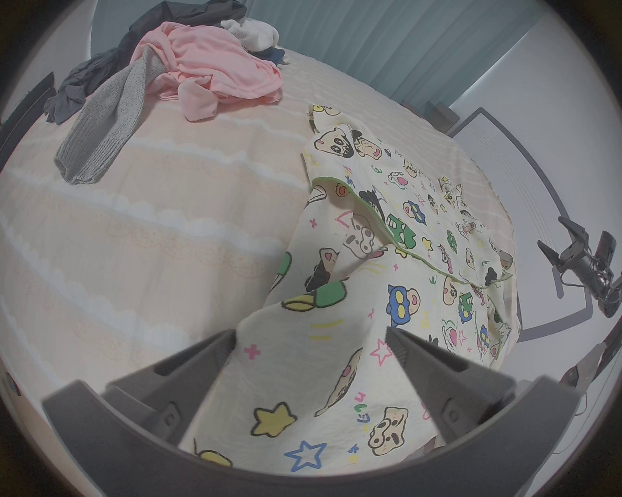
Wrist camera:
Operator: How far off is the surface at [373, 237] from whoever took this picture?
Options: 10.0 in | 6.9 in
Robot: 6.9 in
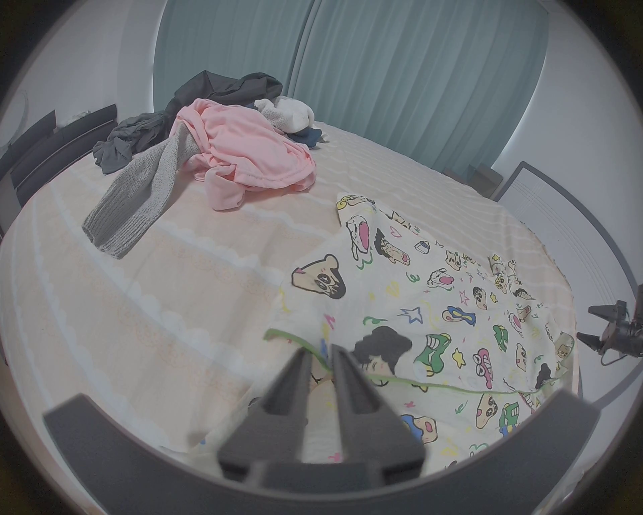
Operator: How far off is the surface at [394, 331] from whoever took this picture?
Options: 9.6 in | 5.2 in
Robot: 5.2 in
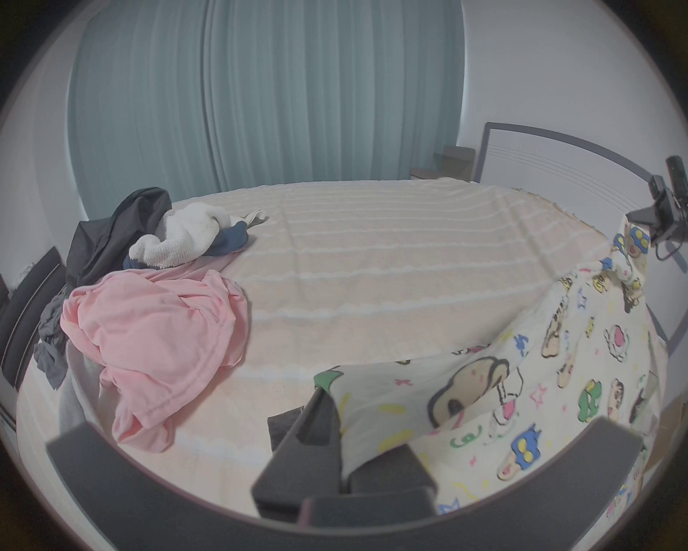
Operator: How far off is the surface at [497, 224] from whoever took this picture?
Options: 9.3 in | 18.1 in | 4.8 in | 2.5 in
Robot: 18.1 in
